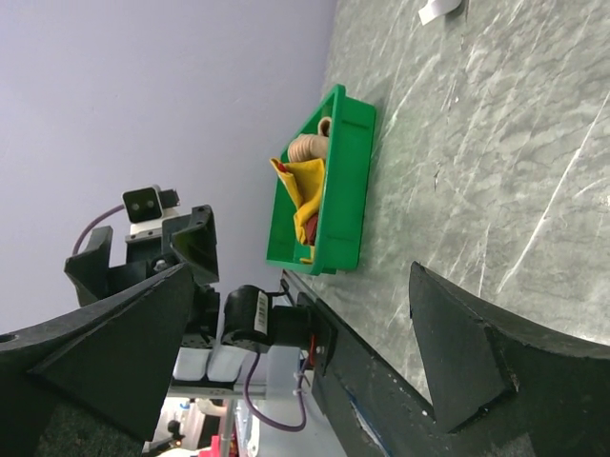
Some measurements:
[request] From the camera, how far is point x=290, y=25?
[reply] Somewhere near 84.5 cm.
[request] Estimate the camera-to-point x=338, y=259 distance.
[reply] The depth is 46.3 cm.
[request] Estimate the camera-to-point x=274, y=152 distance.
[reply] About 85.5 cm.
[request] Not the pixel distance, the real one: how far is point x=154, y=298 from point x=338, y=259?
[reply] I'd say 35.9 cm.
